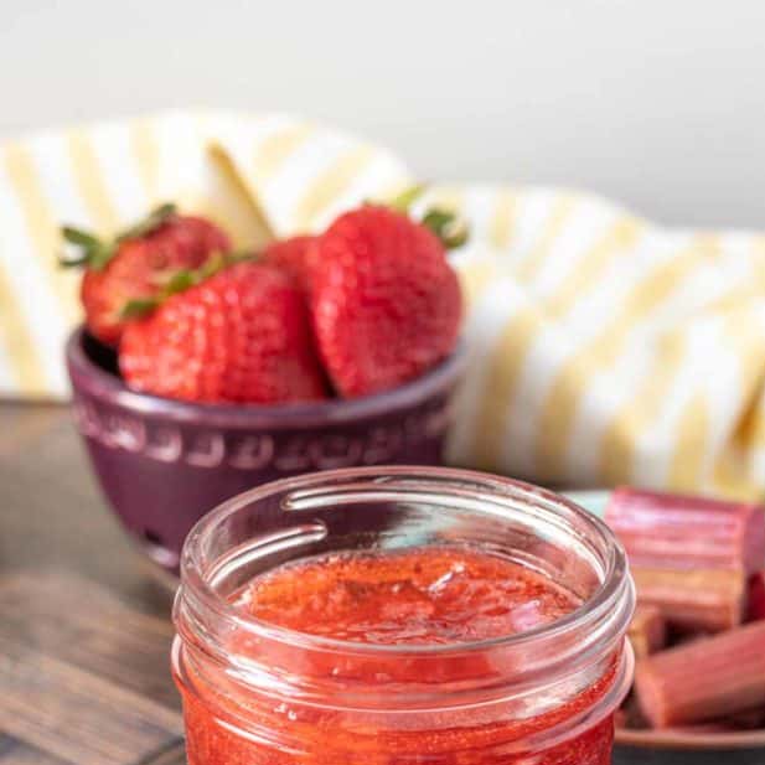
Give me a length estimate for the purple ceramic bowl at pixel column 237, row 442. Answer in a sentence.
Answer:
The length of the purple ceramic bowl at pixel column 237, row 442 is about 8.2 centimeters.
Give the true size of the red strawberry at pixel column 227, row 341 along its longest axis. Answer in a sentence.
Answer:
The overall length of the red strawberry at pixel column 227, row 341 works out to 4.4 centimeters.
